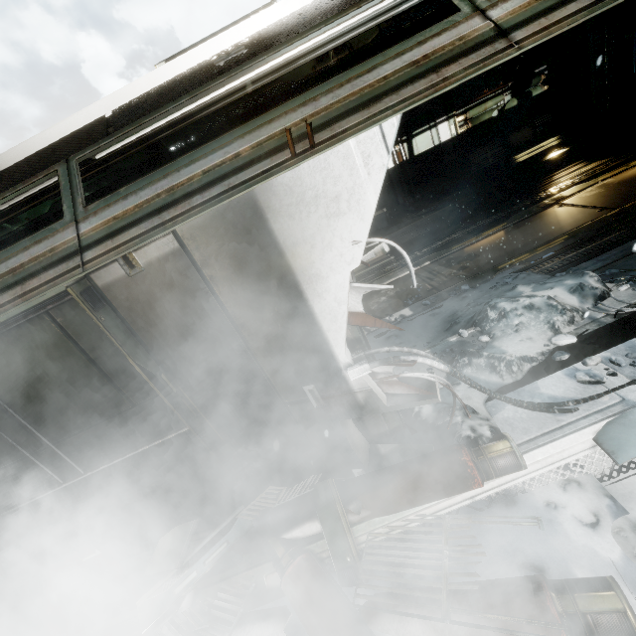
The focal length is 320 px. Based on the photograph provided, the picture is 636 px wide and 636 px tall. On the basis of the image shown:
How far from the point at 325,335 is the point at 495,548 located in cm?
204

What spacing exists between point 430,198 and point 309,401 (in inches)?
388

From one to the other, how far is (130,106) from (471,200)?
8246 millimetres

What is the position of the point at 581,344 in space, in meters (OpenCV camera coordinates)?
(2.72, 0.27, 3.28)

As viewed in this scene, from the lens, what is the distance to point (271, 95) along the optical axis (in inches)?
265

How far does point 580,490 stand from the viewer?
2.46 m

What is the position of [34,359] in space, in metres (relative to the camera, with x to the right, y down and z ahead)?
(-2.16, 0.31, 2.42)

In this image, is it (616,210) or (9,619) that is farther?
(616,210)

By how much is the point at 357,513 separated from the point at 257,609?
3.82 feet

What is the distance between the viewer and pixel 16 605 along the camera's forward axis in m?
3.53

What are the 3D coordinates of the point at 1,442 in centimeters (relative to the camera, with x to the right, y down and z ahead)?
(-266, 105, 267)

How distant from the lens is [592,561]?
2.13 metres

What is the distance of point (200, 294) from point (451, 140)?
34.3 ft

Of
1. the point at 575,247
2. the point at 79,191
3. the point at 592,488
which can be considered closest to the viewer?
the point at 592,488

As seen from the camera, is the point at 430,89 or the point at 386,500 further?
the point at 386,500

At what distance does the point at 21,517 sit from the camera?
3.03m

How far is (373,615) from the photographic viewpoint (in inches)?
86.4

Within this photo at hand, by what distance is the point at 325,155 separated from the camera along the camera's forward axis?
1644 millimetres

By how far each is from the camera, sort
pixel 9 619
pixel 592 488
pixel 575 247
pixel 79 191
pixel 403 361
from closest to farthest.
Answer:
pixel 403 361
pixel 592 488
pixel 79 191
pixel 9 619
pixel 575 247

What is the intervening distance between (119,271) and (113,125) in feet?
9.13

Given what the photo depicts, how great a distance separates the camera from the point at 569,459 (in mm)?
2568

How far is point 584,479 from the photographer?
251 cm

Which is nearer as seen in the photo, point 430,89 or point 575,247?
point 430,89
